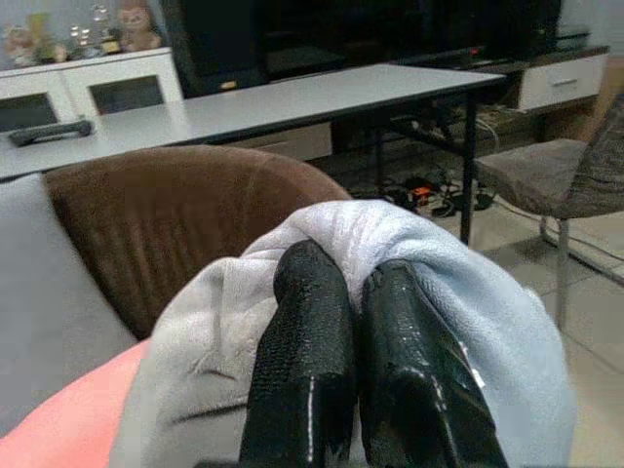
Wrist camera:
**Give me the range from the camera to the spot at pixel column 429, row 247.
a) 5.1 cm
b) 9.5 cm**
b

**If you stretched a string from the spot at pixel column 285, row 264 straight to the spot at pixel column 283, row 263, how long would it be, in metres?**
0.002 m

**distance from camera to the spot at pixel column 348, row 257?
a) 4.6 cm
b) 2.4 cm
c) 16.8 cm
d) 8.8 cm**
d

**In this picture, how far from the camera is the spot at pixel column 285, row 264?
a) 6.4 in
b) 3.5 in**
b

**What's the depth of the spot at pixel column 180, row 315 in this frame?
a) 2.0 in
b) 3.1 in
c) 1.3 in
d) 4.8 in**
d

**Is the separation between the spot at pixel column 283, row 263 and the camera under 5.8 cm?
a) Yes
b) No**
b

